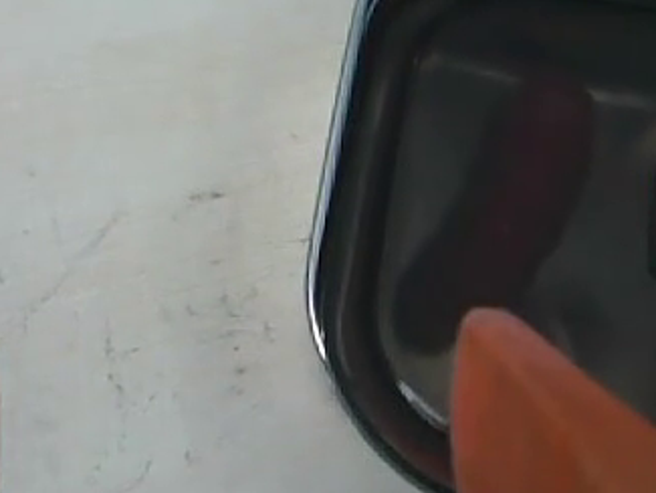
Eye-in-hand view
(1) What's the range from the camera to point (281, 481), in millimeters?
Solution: Roughly 278mm.
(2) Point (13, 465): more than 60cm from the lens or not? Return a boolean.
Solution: False
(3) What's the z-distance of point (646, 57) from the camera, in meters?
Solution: Approximately 0.302m.
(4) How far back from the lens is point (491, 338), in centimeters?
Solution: Maybe 11.2cm.
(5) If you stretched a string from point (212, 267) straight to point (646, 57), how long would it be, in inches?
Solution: I'd say 5.6in.
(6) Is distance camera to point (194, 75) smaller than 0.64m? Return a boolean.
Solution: True
